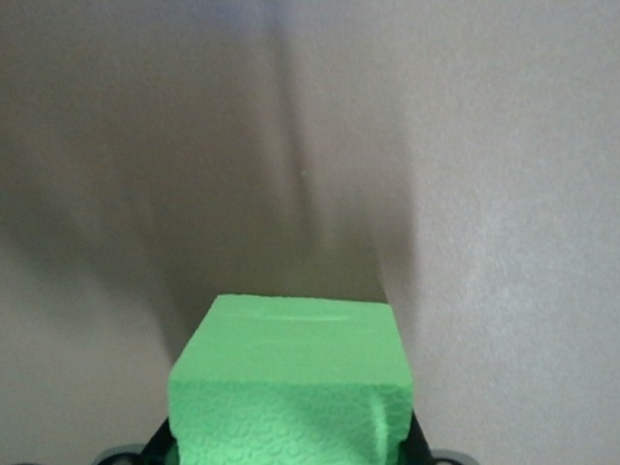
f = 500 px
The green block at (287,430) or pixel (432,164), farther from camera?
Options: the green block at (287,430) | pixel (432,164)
pixel (432,164)

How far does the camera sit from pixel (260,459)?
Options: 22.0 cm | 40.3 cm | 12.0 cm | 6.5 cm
12.0 cm

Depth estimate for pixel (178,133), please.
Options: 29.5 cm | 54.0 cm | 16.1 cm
16.1 cm

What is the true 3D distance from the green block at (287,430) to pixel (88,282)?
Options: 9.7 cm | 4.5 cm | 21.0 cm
9.7 cm

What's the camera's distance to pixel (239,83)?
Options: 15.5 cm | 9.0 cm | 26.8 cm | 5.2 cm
15.5 cm

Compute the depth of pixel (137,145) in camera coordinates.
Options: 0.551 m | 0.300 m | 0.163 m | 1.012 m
0.163 m

